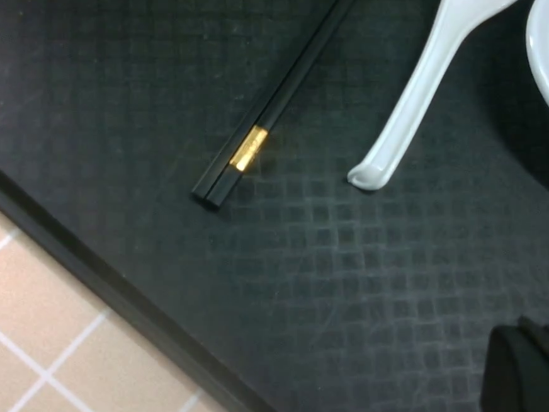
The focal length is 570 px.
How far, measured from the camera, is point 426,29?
27.3 centimetres

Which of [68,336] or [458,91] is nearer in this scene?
[68,336]

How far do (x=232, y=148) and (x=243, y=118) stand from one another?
0.01 meters

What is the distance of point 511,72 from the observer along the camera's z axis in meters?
0.27

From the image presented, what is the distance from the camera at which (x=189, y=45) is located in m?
0.26

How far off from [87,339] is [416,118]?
0.16 metres

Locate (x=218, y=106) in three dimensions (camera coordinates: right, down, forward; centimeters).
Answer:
(-2.4, -4.4, 25.4)

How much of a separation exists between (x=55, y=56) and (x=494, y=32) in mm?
202

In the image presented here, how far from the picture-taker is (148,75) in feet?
0.83

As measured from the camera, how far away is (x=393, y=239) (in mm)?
244

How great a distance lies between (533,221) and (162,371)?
173 mm

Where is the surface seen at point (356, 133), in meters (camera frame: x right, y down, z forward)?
(0.037, -0.033, 0.256)

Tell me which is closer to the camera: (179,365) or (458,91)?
(179,365)

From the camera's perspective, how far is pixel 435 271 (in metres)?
0.24

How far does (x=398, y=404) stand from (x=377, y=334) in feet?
0.09

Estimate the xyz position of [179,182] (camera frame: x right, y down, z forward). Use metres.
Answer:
(-0.039, -0.010, 0.242)

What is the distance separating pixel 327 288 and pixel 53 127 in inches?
5.13

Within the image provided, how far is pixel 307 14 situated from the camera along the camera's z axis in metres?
0.27

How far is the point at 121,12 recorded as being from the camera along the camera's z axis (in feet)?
0.85

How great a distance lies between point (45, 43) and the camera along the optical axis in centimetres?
25.3
